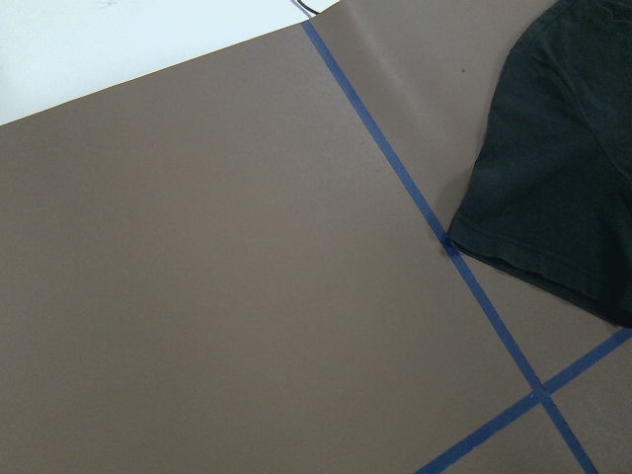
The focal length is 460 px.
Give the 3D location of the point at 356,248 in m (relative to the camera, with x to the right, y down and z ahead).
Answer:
(0.034, 0.007, 0.388)

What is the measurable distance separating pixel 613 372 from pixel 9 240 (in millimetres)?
498

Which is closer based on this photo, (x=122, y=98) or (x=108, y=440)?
(x=108, y=440)

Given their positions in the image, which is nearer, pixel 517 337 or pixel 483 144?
pixel 517 337

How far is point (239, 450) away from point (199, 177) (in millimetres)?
218

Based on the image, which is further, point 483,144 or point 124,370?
point 483,144

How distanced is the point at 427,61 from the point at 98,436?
1.425 feet

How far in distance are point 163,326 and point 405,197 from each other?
228mm

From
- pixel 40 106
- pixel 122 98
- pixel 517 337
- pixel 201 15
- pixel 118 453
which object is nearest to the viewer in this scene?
pixel 118 453

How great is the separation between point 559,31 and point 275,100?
1.039ft

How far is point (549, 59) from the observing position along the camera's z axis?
1.541 feet

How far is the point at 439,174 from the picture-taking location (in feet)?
1.378

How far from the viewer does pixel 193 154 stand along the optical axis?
1.301ft

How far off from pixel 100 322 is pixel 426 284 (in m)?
0.258

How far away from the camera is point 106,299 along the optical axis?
0.350 meters

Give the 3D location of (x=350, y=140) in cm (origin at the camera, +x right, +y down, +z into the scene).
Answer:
(3.1, -9.0, 41.9)

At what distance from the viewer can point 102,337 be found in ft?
1.120

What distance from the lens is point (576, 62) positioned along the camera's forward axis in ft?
1.564

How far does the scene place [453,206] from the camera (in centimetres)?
41.3

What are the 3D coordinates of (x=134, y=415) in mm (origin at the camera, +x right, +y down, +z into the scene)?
(-130, 126, 328)

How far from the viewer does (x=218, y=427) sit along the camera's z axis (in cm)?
33.2

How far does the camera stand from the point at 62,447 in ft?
1.037

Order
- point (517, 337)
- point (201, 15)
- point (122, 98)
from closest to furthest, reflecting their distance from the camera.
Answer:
point (517, 337)
point (122, 98)
point (201, 15)
